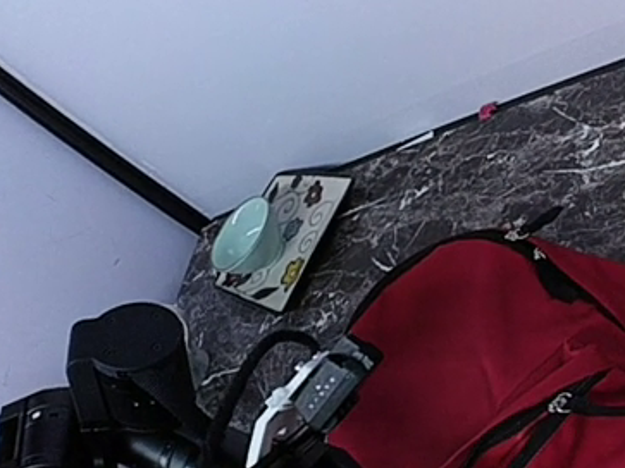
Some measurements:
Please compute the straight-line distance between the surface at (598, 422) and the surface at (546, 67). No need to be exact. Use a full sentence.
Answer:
The distance separating the surface at (598, 422) and the surface at (546, 67) is roughly 46 centimeters.
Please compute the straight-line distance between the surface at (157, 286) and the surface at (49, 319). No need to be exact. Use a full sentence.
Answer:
The distance separating the surface at (157, 286) and the surface at (49, 319) is roughly 22 centimeters.
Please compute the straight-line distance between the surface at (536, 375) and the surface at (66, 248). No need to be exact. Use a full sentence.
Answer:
The distance separating the surface at (536, 375) and the surface at (66, 248) is roughly 82 centimeters.
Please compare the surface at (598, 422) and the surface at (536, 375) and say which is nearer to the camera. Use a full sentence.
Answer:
Comparing the surface at (598, 422) and the surface at (536, 375), the smaller distance from the camera belongs to the surface at (598, 422).
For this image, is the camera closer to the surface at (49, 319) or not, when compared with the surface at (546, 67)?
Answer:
nope
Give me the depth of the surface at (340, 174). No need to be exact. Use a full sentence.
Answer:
From the lens, the surface at (340, 174) is about 81 centimeters away.
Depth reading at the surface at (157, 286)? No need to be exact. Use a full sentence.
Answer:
The camera sees the surface at (157, 286) at a depth of 106 centimeters.
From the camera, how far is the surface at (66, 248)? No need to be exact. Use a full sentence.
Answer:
In camera coordinates, the surface at (66, 248) has a depth of 95 centimeters.
